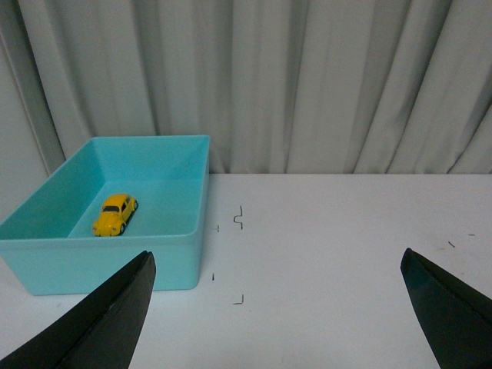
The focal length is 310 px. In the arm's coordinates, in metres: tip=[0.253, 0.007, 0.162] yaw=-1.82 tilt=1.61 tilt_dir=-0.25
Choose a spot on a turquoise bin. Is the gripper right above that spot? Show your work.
Turquoise bin: at (185, 254)
Spot straight below the gripper: below the picture
Gap right in the picture ~ -0.076 m
Gap up in the picture ~ 0.207 m
Picture right, in the arm's axes = (cos(yaw), sin(yaw)) = (cos(-1.82), sin(-1.82)) = (-0.247, -0.969)
Picture up, in the arm's axes = (-sin(yaw), cos(yaw)) = (0.969, -0.247)
Move = gap right * picture right + gap up * picture up = -0.076 * (-0.247, -0.969) + 0.207 * (0.969, -0.247) = (0.219, 0.023) m
Target = tip + move = (0.253, 0.007) + (0.219, 0.023) = (0.472, 0.030) m
Length of the move = sqrt(0.219**2 + 0.023**2) = 0.220 m
Lined up (within 0.02 m)? 0.220 >= 0.02, so no
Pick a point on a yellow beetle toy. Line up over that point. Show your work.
Yellow beetle toy: at (116, 214)
Spot straight below the gripper: below the picture
Gap right in the picture ~ -0.212 m
Gap up in the picture ~ 0.337 m
Picture right, in the arm's axes = (cos(yaw), sin(yaw)) = (cos(-1.82), sin(-1.82)) = (-0.247, -0.969)
Picture up, in the arm's axes = (-sin(yaw), cos(yaw)) = (0.969, -0.247)
Move = gap right * picture right + gap up * picture up = -0.212 * (-0.247, -0.969) + 0.337 * (0.969, -0.247) = (0.379, 0.122) m
Target = tip + move = (0.253, 0.007) + (0.379, 0.122) = (0.632, 0.129) m
Length of the move = sqrt(0.379**2 + 0.122**2) = 0.398 m
Lined up before moving (within 0.02 m)? 0.398 >= 0.02, so no
